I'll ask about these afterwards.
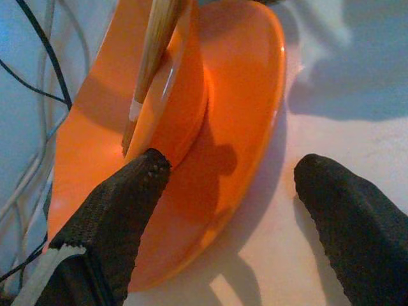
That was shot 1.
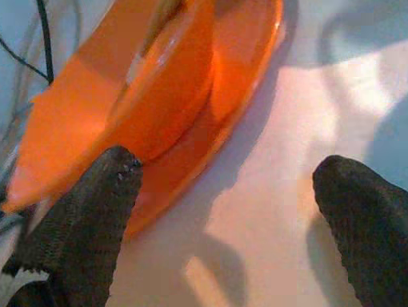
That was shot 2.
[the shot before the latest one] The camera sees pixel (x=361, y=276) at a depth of 0.066 metres.
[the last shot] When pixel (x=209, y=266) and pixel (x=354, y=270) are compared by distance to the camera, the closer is pixel (x=354, y=270).
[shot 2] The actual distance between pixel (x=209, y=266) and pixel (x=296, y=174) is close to 0.049 metres.
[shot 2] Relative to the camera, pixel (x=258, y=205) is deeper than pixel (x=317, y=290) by 0.030 metres.
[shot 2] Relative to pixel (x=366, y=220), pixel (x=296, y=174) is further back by 0.045 metres.
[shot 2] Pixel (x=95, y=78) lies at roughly 0.251 metres from the camera.
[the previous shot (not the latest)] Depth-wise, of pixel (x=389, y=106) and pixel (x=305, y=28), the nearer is pixel (x=389, y=106).
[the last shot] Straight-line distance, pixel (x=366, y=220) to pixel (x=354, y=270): 0.015 metres.
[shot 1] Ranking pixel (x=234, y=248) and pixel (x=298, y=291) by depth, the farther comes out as pixel (x=234, y=248).
